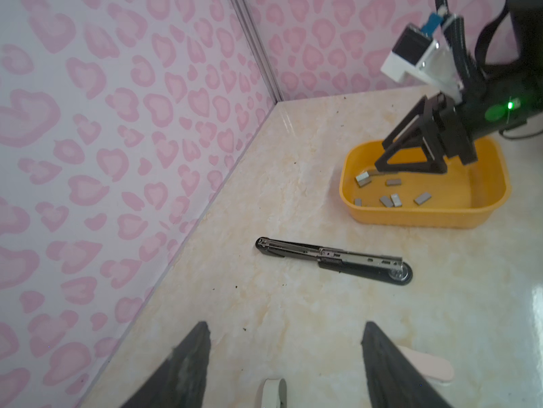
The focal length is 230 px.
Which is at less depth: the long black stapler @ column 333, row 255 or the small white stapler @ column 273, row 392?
The small white stapler
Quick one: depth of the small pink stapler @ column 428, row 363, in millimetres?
258 mm
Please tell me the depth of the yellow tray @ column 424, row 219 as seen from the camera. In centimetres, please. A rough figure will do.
36 cm
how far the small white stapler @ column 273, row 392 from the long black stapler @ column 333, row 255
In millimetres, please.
208 mm
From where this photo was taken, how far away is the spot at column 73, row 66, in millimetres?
441 mm
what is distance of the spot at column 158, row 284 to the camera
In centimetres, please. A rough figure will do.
58 cm
